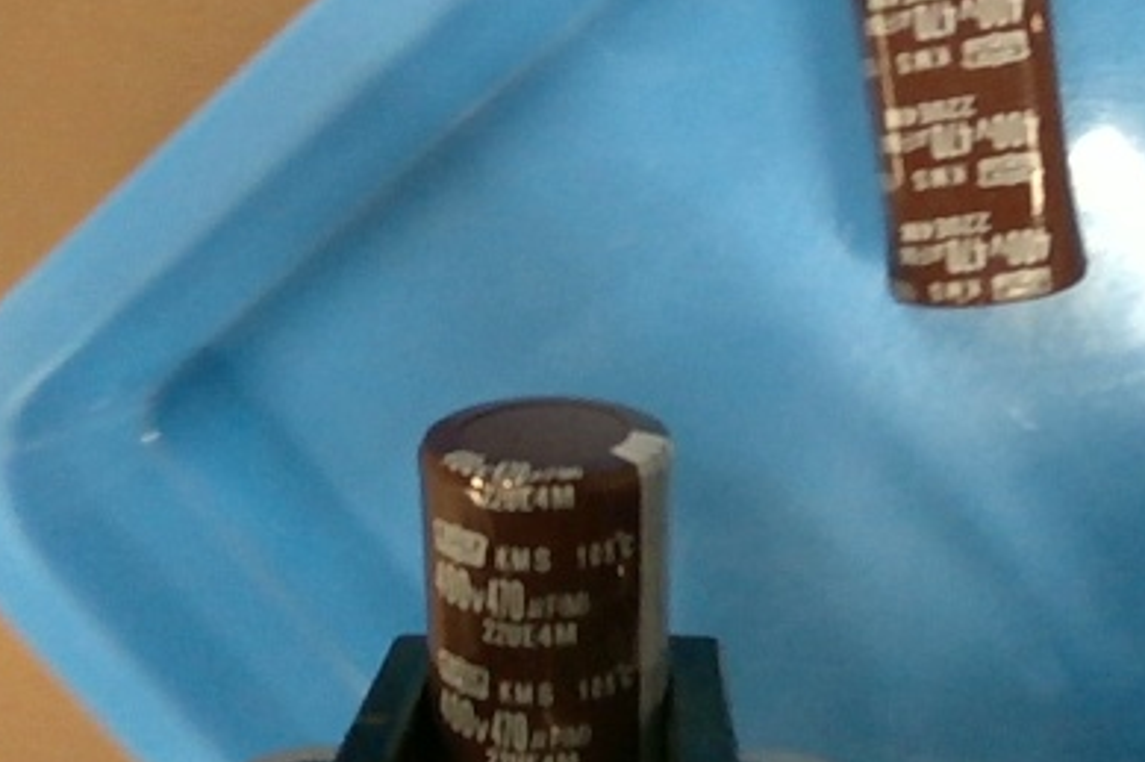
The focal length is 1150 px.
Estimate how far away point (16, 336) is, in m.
0.18
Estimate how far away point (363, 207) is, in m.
0.20
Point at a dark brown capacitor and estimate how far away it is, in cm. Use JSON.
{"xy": [546, 489], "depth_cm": 11.8}
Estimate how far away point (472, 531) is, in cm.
12.2
